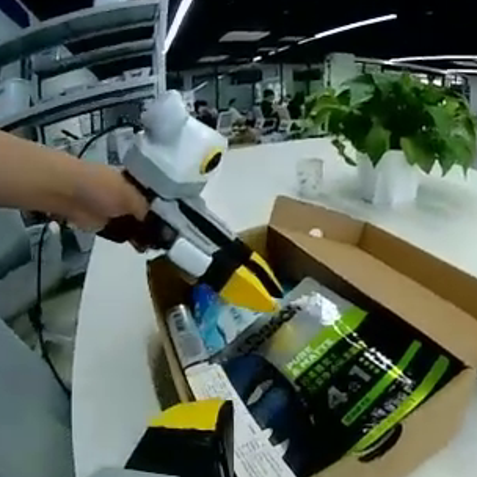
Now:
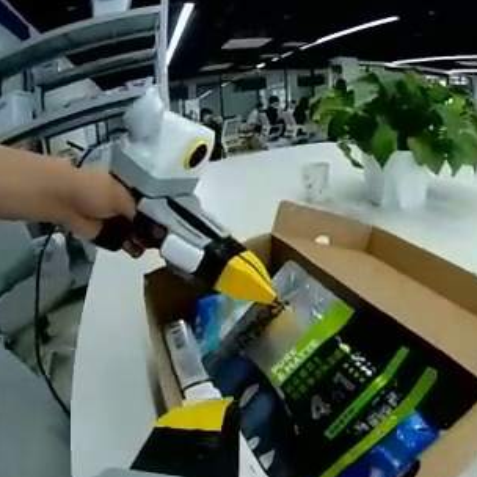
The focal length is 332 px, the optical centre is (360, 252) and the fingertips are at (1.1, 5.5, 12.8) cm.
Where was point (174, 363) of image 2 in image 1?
[176, 344]
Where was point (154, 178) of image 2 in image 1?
[173, 181]
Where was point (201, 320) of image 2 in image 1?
[200, 306]
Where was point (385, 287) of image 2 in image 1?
[372, 277]
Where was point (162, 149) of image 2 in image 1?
[182, 154]
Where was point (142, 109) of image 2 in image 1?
[164, 112]
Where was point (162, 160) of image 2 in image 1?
[181, 165]
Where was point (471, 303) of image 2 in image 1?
[450, 293]
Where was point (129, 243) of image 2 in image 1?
[135, 238]
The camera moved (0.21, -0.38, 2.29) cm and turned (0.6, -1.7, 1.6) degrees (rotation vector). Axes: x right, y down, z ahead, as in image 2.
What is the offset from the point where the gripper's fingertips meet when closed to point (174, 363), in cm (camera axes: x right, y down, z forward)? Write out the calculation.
Match in image 1: (176, 344)
Lens distortion: too large to triangulate
Depth by eye ≈ 24.1 cm
Right of the camera ≈ -15.9 cm
Down from the camera ≈ 9.5 cm
From the fingertips = (right, down, depth) - fingertips = (-15.9, 9.5, 24.1) - (1.1, 5.5, 12.8) = (-17.0, 4.0, 11.3) cm
Would the fingertips close on that exact spot? no
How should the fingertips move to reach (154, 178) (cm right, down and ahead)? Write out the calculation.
Match in image 1: (173, 181)
Lens distortion: too large to triangulate
Depth by eye ≈ 21.3 cm
Right of the camera ≈ -15.7 cm
Down from the camera ≈ -5.7 cm
From the fingertips = (right, down, depth) - fingertips = (-15.7, -5.7, 21.3) - (1.1, 5.5, 12.8) = (-16.8, -11.2, 8.5) cm
Would the fingertips close on that exact spot? no
